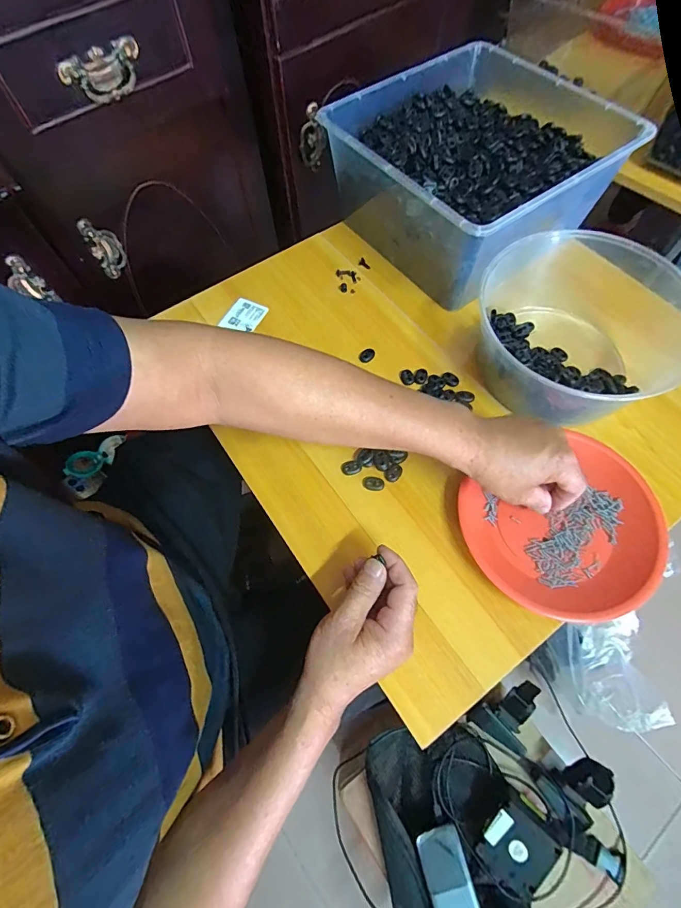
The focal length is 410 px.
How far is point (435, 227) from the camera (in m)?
0.494
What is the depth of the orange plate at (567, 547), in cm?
41.8
